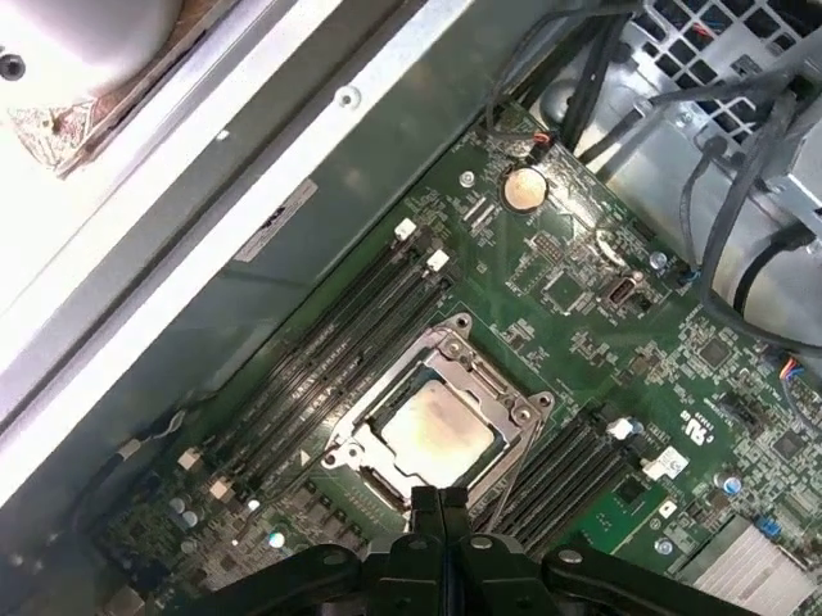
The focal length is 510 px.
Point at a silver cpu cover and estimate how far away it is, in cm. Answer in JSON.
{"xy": [441, 422], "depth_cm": 24.2}
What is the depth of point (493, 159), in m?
0.247
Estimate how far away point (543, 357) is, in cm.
24.9
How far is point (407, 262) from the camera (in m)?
0.244
